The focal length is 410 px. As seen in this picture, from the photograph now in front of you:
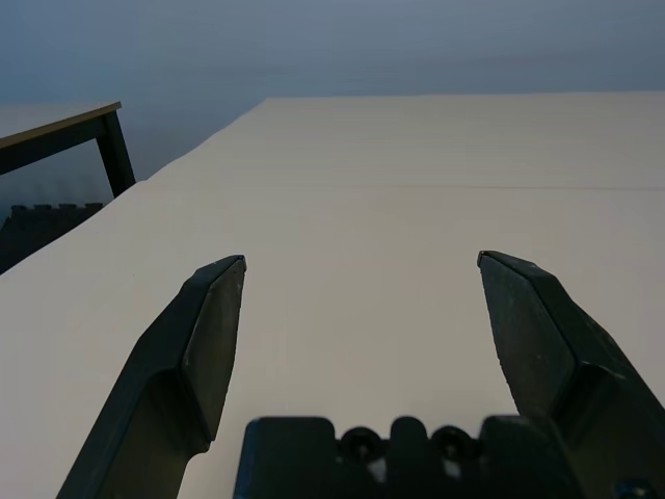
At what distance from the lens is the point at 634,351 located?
21.2 cm

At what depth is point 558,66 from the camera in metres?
0.747

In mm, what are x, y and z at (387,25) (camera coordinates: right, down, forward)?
(105, -434, 781)

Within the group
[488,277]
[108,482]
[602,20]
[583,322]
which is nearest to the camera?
[108,482]

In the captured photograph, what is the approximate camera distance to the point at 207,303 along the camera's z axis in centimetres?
9.2

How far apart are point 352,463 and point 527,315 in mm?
58

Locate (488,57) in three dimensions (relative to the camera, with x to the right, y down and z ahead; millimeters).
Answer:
(294, -364, 764)

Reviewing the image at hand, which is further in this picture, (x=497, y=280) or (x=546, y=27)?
(x=546, y=27)

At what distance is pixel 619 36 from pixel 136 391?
929 mm

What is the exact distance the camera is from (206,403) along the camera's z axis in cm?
8.5

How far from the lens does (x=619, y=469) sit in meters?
0.069

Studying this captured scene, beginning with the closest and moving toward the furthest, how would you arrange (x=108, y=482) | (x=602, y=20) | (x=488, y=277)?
(x=108, y=482) → (x=488, y=277) → (x=602, y=20)

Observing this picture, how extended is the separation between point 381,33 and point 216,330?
831 millimetres

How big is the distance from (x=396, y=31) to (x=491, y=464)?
860 mm

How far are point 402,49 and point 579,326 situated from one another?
824 mm

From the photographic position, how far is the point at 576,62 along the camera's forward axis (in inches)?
29.08

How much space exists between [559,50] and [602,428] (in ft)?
2.797

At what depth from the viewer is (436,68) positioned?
2.597ft

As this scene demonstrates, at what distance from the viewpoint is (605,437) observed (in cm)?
7.3

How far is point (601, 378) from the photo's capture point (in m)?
0.073

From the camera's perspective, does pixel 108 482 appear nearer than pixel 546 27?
Yes

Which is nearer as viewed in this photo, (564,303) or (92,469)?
(92,469)

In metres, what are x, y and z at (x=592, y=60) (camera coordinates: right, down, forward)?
(0.469, -0.344, 0.732)
